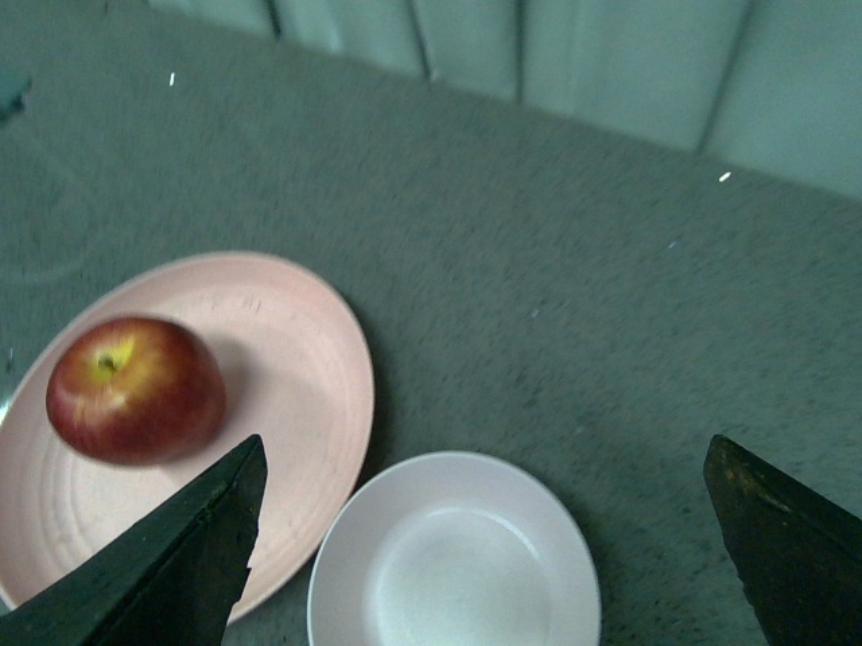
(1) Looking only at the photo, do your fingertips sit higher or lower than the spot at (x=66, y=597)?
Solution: Higher
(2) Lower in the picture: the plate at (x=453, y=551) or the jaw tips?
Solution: The plate at (x=453, y=551)
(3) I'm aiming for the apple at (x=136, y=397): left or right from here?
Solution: Left
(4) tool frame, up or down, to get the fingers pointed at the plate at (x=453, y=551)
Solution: Down
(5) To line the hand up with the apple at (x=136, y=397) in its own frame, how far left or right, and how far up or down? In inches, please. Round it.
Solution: Left 6 in, down 4 in
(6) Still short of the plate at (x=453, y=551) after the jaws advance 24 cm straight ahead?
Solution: No
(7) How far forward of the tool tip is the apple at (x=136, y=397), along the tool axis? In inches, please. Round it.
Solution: 6 in
